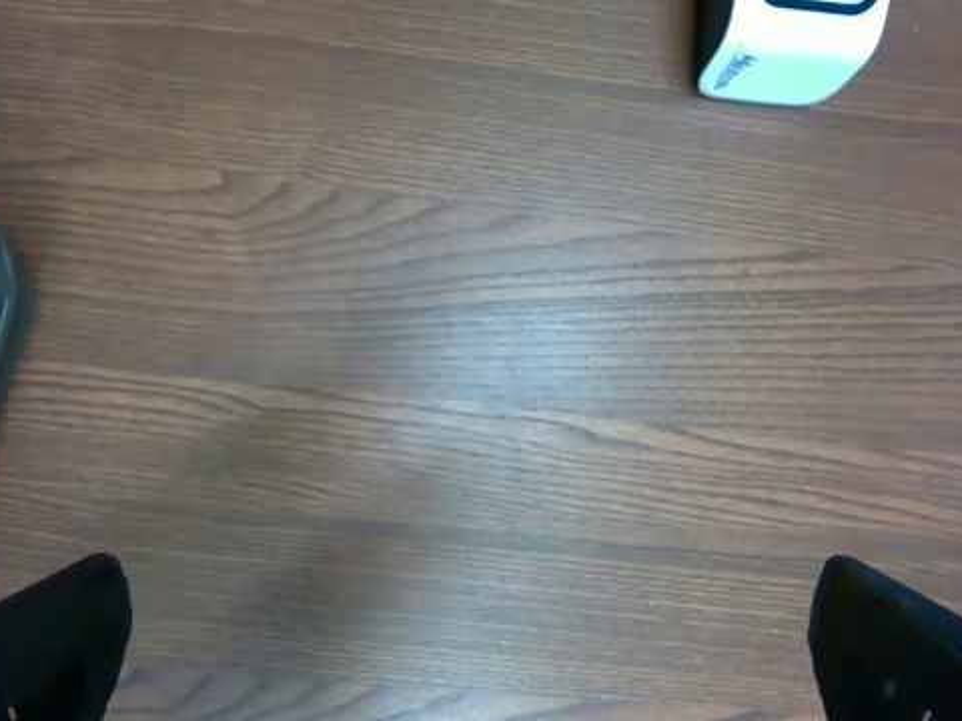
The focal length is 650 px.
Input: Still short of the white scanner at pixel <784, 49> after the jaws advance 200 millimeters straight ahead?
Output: Yes
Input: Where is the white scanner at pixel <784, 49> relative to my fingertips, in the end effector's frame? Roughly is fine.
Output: Right: 7 inches, up: 3 inches, forward: 13 inches
